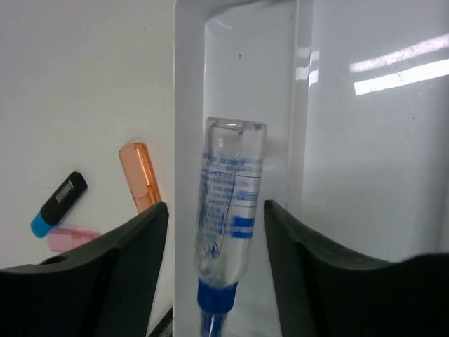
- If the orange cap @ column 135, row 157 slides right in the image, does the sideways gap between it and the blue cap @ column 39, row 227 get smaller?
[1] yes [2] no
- 2
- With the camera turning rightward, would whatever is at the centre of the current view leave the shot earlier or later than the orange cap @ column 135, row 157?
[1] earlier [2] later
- 2
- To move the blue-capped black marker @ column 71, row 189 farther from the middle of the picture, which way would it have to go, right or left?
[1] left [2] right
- 1
